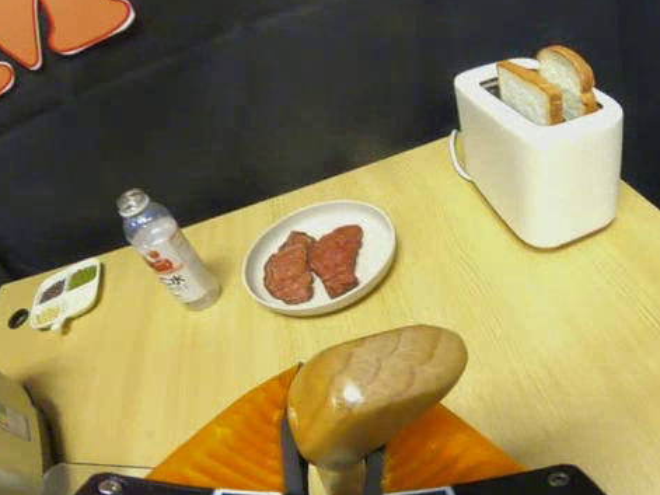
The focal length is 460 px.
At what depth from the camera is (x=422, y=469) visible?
9.3 cm

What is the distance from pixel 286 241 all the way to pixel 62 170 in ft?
1.508

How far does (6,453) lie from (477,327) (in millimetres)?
506

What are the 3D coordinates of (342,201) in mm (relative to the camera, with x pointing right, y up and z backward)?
(18, 73, -628)

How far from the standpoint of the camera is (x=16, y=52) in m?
0.532

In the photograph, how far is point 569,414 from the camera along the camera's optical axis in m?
0.315

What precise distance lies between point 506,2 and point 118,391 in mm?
876

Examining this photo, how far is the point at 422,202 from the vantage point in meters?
0.615

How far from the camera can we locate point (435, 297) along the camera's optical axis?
1.563 feet

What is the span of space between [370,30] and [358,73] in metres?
0.083

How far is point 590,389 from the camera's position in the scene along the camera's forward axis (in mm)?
323

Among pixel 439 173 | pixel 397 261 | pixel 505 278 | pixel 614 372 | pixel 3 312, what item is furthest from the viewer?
pixel 3 312

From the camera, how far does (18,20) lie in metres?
0.494

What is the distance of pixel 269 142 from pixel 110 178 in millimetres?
305

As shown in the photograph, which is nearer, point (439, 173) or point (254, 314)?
point (254, 314)

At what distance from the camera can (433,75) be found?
2.219 ft

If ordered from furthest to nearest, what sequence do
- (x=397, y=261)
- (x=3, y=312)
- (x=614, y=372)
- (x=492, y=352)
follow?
(x=3, y=312) → (x=397, y=261) → (x=492, y=352) → (x=614, y=372)

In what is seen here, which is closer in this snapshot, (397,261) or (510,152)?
(510,152)

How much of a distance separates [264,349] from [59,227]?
1.900 feet

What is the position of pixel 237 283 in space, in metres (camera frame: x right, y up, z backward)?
(-0.127, -0.060, -0.615)

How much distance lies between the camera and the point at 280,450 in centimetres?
10.1

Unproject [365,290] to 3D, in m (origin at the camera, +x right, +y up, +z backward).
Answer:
(0.039, -0.056, -0.501)

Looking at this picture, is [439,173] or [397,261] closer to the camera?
[397,261]
